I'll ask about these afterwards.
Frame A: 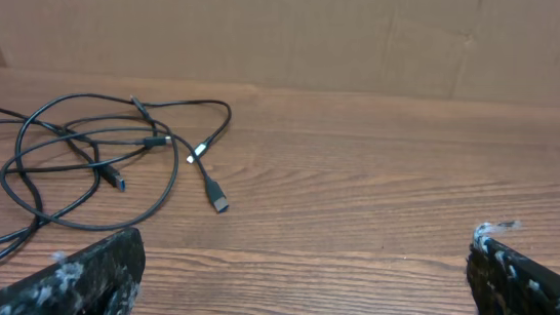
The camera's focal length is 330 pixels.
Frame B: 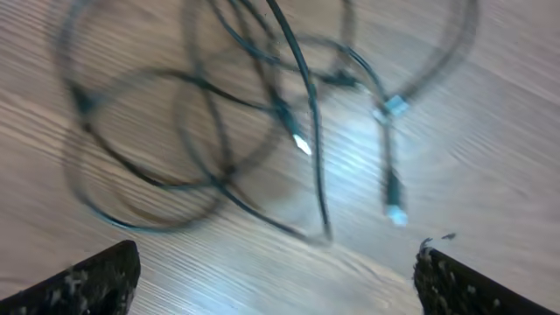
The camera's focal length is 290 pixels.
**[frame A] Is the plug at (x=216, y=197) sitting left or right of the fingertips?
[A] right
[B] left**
[B] left

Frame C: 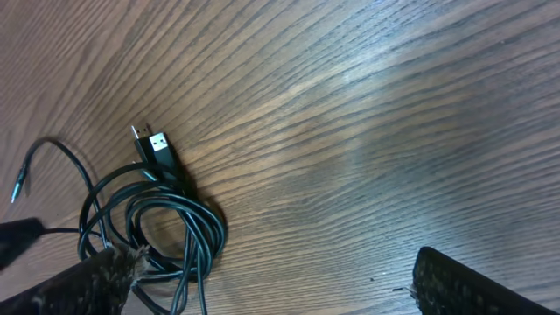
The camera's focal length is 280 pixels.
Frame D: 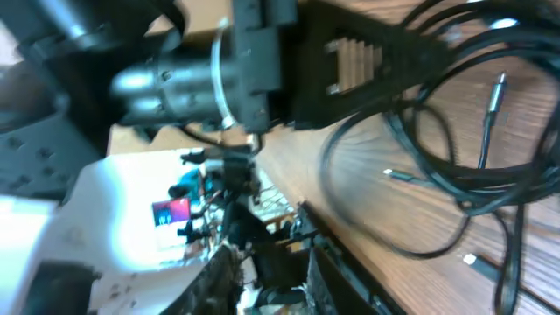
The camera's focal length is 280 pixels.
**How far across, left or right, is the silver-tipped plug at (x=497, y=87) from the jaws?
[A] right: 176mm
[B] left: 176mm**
[A] right: 176mm

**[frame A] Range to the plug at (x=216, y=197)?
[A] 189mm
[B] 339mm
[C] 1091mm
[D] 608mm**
[B] 339mm

